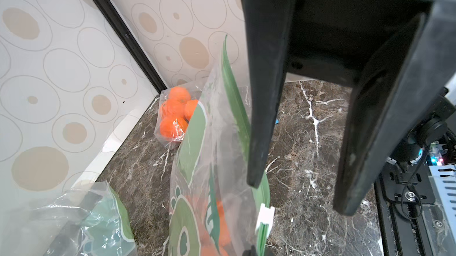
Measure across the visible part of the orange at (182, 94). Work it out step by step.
True size ≈ 6.5 cm
Edges: (169, 90), (190, 97)
Apparent size = √((190 − 169)² + (97 − 90)²) = 22 px
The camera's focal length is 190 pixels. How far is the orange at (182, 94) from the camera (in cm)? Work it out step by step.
Distance from the camera = focal length × true size / apparent size = 190 × 6.5 / 22 = 56.1 cm
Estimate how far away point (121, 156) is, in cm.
59.1
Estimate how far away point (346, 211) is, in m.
0.087
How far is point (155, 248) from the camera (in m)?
0.392
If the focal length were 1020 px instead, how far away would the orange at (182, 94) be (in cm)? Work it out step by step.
Distance from the camera = focal length × true size / apparent size = 1020 × 6.5 / 22 = 301.4 cm
